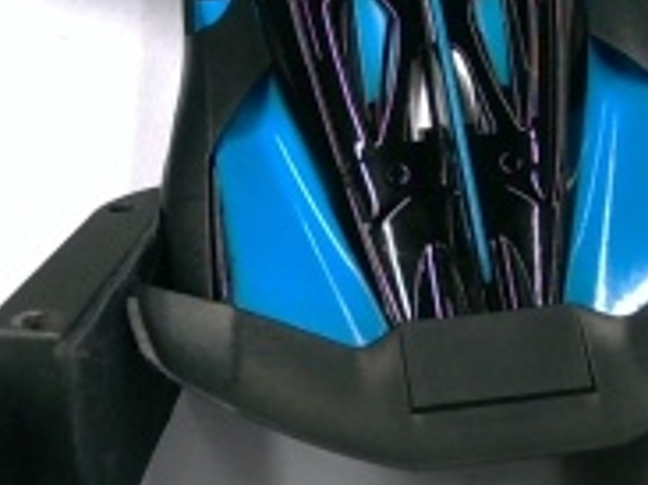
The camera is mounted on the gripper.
Input: Let me know the depth of the spot at pixel (44, 274). (Unit: millimetres) Just the number.
Output: 72
Input: Let me know the depth of the spot at pixel (355, 426). (Unit: millimetres) Just the number.
Output: 63
Input: Estimate depth: the spot at pixel (19, 405). (Unit: millimetres) Just the number.
Output: 64
Input: Say how far the spot at pixel (355, 426) is from the spot at pixel (455, 192). (Unit: millimetres) Just the number.
Output: 26
Input: What's the 3D distance the spot at pixel (19, 405) to the spot at pixel (582, 15), in millimetres? Just the number.
Output: 68
